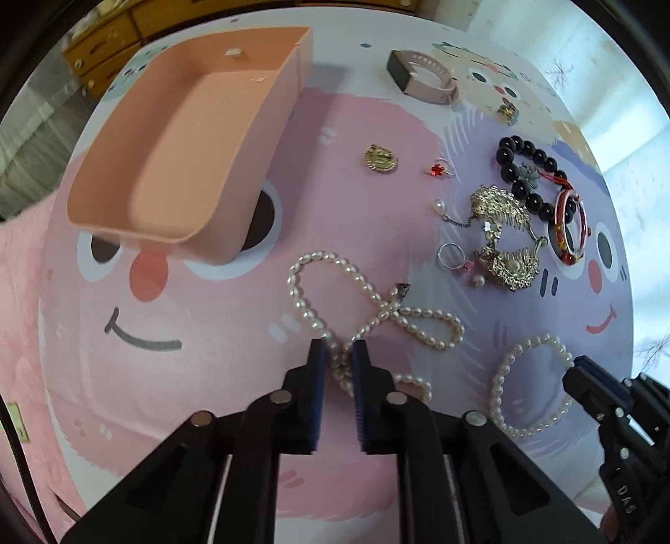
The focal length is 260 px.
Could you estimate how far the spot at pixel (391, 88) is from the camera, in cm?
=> Roughly 16.3 cm from the viewpoint.
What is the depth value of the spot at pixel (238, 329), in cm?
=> 13.0 cm from the camera.
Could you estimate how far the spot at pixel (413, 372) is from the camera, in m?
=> Estimated at 0.130 m.
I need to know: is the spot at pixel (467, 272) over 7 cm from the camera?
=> yes
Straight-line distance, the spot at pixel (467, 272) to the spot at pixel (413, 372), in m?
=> About 0.067 m.
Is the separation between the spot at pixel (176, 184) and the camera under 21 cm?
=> yes
